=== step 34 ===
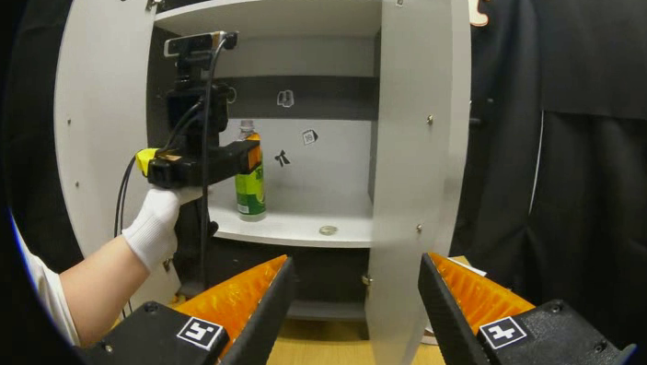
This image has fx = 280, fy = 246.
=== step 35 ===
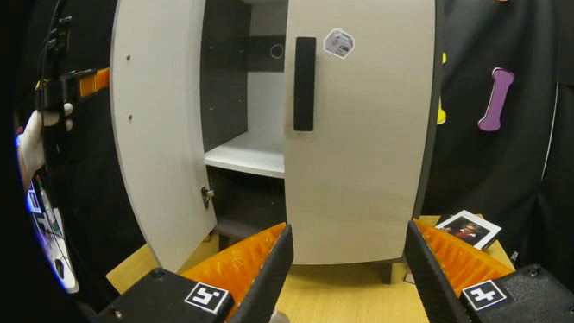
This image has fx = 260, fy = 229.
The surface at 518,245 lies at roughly 0.888 meters from the camera.
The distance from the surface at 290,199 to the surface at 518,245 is 1.343 meters.
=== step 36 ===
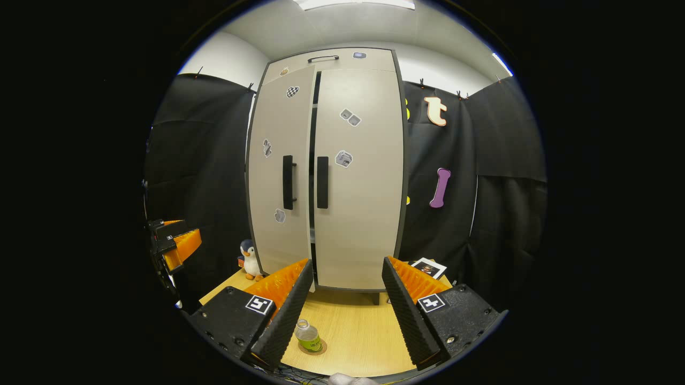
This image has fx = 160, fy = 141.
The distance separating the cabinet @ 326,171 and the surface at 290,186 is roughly 0.102 meters.
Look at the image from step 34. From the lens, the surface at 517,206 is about 0.999 meters away.
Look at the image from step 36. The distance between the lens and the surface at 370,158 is 0.392 meters.
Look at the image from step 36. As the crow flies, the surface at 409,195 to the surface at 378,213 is 0.616 meters.
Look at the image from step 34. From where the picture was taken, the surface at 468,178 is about 0.981 meters away.
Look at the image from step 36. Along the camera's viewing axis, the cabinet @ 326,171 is 0.395 meters out.
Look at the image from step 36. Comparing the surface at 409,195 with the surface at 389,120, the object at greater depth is the surface at 409,195.
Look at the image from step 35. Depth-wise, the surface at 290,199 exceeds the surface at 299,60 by 0.109 meters.
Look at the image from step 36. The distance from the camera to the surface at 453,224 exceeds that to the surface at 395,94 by 0.600 meters.
